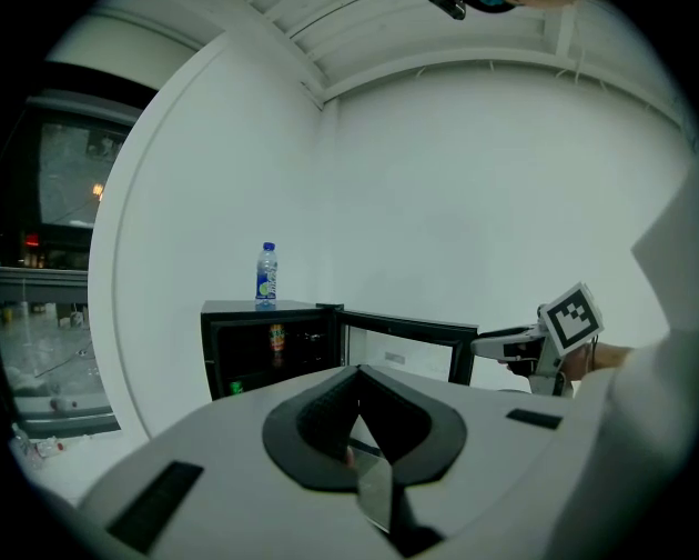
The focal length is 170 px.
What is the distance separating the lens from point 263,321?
0.383 m

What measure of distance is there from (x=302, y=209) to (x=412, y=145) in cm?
75.3

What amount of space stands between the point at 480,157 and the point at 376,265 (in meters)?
0.776

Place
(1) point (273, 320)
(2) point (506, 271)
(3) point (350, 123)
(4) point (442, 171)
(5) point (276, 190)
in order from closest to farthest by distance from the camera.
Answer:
(1) point (273, 320), (2) point (506, 271), (4) point (442, 171), (5) point (276, 190), (3) point (350, 123)

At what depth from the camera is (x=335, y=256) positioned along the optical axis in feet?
3.229

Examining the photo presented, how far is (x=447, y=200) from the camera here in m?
0.676

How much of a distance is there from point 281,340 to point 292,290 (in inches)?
15.51

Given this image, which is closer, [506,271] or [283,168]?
[506,271]

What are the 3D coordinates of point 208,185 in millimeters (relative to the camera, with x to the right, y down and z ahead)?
(-590, -394, 520)

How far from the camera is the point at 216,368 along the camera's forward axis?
0.290 metres

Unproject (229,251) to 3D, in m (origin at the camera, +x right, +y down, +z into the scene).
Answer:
(-0.515, -0.121, 0.625)

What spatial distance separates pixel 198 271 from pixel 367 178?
0.969 meters

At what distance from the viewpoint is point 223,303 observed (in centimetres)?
46.1

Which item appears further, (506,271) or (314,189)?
(314,189)

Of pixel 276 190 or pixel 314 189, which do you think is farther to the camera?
pixel 314 189

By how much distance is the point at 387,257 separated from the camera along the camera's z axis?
82.1cm

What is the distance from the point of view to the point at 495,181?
0.553 metres

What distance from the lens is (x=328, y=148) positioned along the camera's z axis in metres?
1.020

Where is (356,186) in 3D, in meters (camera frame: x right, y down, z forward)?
(0.042, -0.566, 0.930)

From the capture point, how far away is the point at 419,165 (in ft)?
2.430

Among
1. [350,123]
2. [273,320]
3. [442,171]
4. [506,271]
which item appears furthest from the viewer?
[350,123]

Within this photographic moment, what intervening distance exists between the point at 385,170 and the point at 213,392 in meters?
1.161

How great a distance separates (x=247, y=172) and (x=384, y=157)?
0.751 metres
